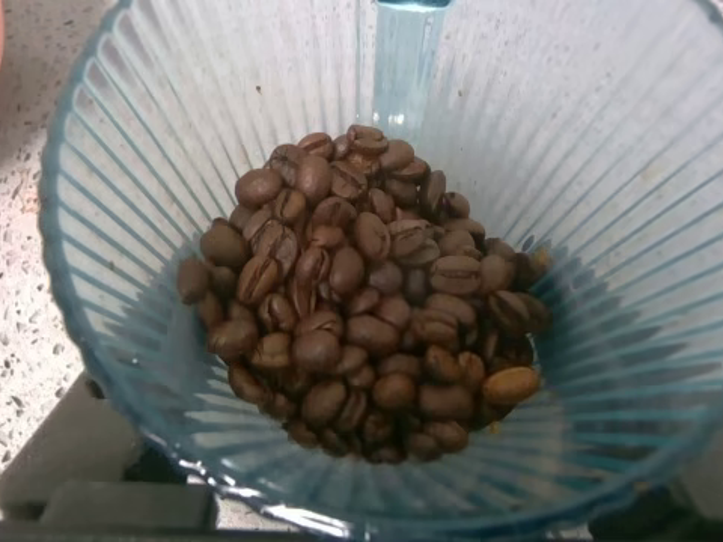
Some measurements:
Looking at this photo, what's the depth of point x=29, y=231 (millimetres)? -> 167
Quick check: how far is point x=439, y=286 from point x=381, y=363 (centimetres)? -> 2.4
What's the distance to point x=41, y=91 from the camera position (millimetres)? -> 189
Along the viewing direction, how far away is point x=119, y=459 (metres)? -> 0.075
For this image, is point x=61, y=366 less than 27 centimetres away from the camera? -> Yes
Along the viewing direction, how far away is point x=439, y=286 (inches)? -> 4.9
